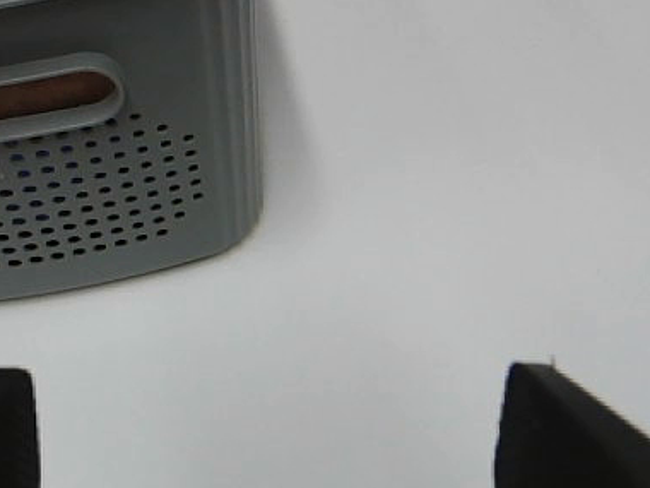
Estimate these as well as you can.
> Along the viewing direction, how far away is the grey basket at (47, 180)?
36cm.
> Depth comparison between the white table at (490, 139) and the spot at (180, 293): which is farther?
The white table at (490, 139).
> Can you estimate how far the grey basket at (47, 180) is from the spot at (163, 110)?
6cm.
